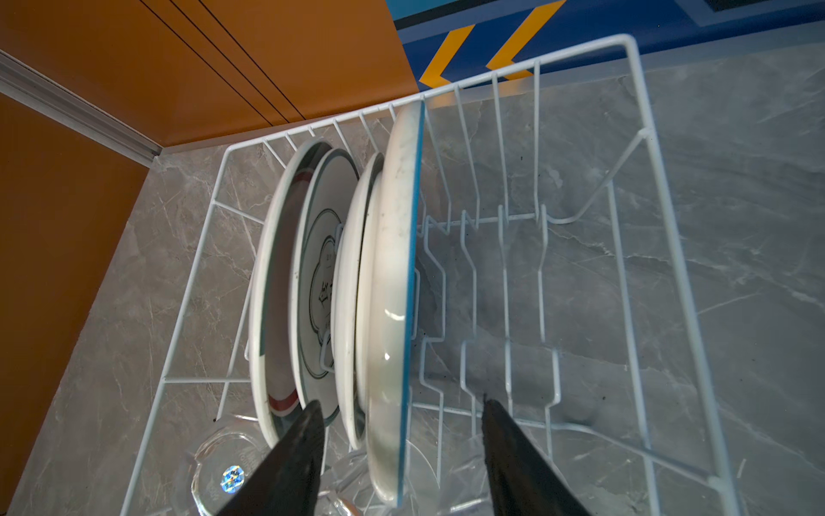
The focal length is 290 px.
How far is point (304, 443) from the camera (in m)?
0.075
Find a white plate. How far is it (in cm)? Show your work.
Pixel: (393, 285)
Opposite edges: (370, 301), (413, 304)
Apparent size = √((413 − 370)² + (304 − 301)²) = 43 px
Real size ≈ 1.6 cm
Depth = focal length × real size ÷ apparent size = 290 × 1.6 ÷ 43 = 10.8 cm
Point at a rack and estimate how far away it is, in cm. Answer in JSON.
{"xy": [717, 479], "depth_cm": 10.4}
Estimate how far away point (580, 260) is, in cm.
24.1
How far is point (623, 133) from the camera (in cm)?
26.0
